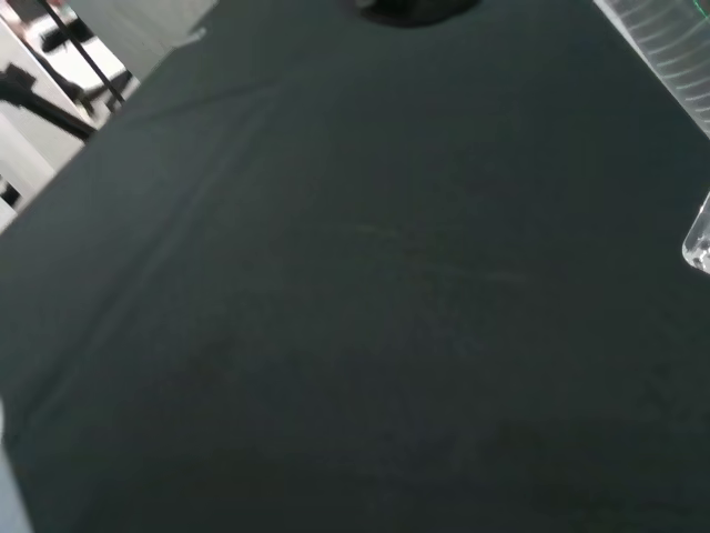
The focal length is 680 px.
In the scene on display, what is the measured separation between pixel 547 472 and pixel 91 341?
0.911ft

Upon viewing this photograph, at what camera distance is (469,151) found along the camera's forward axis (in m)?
0.35

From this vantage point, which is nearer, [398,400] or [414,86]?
[398,400]

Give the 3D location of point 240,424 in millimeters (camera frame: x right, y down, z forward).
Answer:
(-49, 66, 283)

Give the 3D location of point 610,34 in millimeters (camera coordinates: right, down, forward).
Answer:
(134, -124, 363)

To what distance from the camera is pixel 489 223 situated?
0.30 meters

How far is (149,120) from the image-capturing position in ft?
2.06

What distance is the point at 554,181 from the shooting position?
0.985 ft

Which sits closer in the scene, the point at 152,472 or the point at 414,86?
the point at 152,472

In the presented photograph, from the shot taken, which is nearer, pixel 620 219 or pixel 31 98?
pixel 620 219

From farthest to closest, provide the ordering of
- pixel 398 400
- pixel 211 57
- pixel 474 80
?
pixel 211 57 > pixel 474 80 > pixel 398 400

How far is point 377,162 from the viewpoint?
1.258ft

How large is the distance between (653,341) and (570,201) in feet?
0.27

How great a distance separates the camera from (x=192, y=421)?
0.30 m

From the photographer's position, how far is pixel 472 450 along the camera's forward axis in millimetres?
224

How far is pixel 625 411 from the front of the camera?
0.688 ft

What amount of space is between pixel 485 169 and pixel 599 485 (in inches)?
6.84

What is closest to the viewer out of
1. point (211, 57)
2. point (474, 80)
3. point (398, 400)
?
point (398, 400)

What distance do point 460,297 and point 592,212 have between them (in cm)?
6.3

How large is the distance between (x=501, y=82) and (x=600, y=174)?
0.11 meters

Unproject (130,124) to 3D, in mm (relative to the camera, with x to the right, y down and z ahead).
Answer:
(-215, -135, 643)

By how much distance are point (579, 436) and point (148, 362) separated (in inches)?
8.76

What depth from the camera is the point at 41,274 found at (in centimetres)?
48.7
